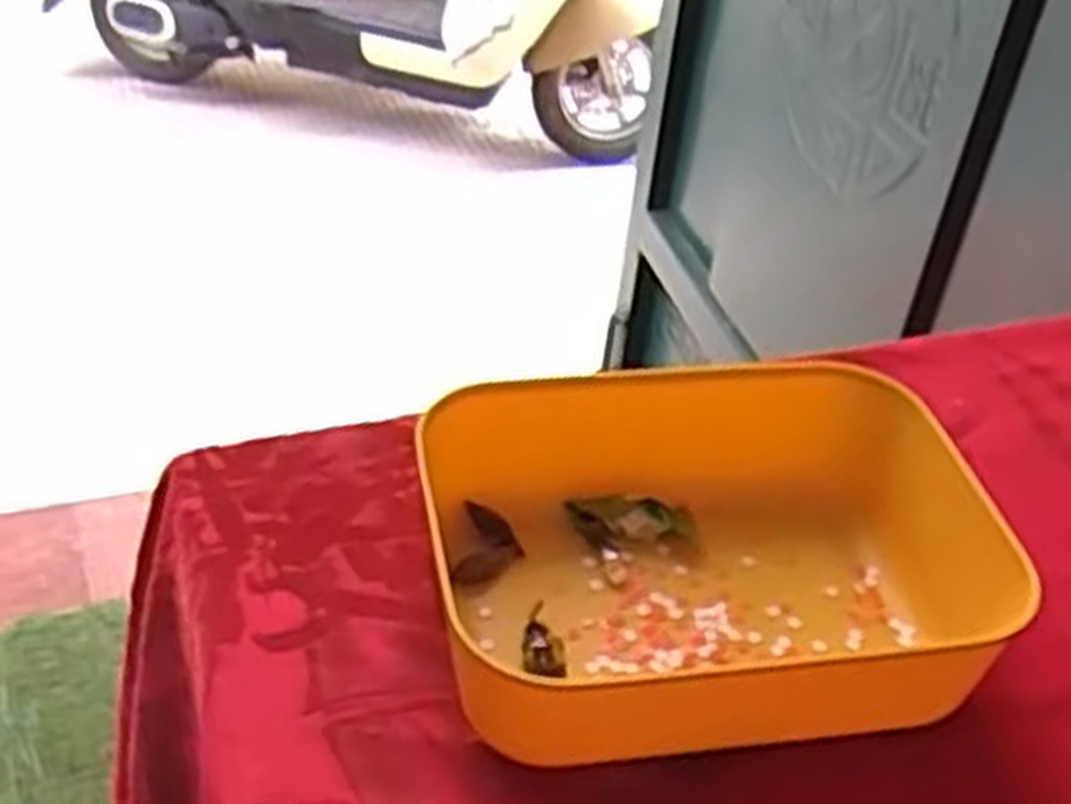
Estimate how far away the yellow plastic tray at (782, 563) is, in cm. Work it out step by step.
Opposite edges: (442, 619), (1032, 559)
True size ≈ 20.5 cm
Size in the image = √((1032 - 442)² + (619 - 559)²) = 593 px
Focal length ≈ 1290 px
Distance = focal length · true size / size in the image = 1290 · 20.5 / 593 = 44.6 cm
